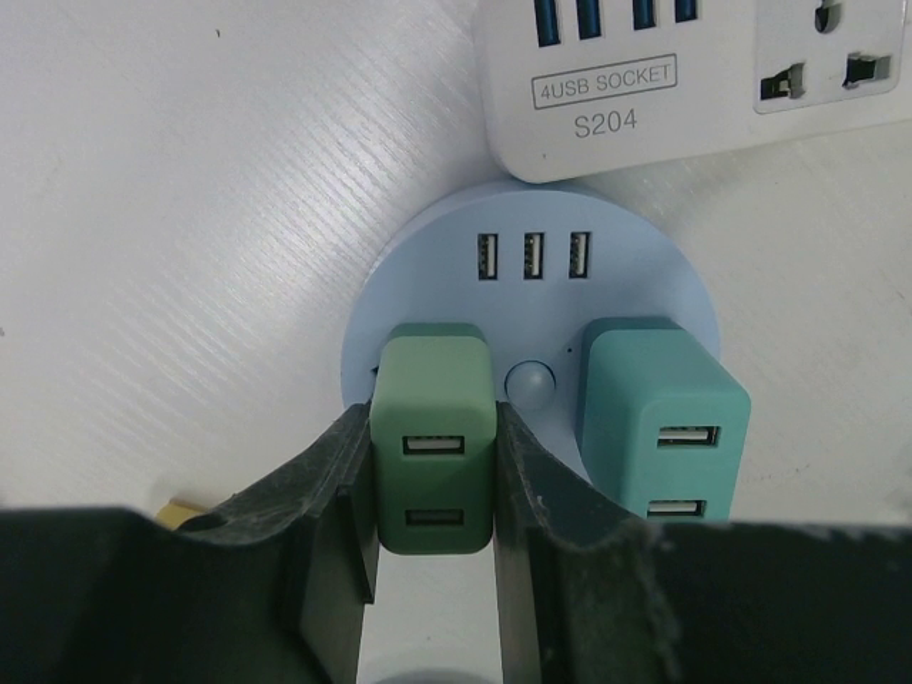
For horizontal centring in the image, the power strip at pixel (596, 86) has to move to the left.
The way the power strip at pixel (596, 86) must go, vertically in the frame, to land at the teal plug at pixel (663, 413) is down.
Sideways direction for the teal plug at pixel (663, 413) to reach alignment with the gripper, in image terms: left.
